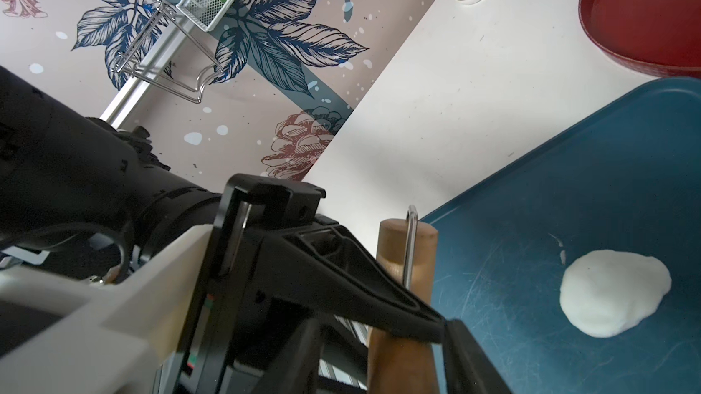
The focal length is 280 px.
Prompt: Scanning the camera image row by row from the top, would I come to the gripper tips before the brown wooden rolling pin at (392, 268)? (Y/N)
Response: N

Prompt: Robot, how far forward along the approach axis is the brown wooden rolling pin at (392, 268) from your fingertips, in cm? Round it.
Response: Approx. 5 centimetres

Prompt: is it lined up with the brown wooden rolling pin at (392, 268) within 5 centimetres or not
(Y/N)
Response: Y

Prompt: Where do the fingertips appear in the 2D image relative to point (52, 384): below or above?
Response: Above

